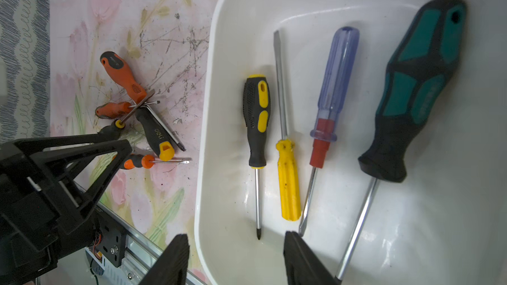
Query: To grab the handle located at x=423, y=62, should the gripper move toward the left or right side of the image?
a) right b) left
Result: a) right
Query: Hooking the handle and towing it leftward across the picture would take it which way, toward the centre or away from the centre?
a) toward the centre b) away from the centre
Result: a) toward the centre
